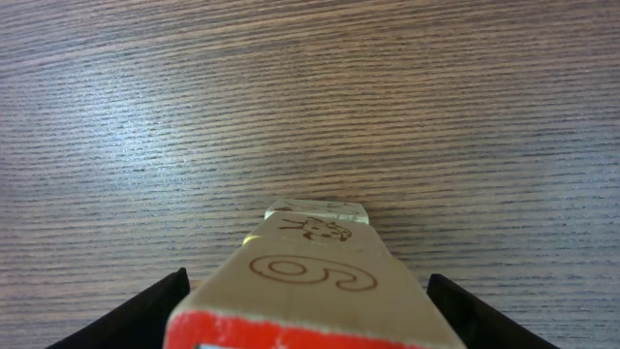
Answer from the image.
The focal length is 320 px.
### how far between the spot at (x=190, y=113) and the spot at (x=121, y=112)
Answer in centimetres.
Looks like 2.9 centimetres.

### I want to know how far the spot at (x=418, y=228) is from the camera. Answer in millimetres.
The spot at (x=418, y=228) sits about 119 millimetres away.

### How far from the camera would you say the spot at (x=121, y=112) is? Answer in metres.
It's 0.127 metres away.

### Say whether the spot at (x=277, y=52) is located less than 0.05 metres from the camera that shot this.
No.

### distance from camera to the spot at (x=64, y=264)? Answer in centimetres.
Estimated at 13.1 centimetres.

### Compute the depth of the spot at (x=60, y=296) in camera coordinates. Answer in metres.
0.132 metres from the camera.

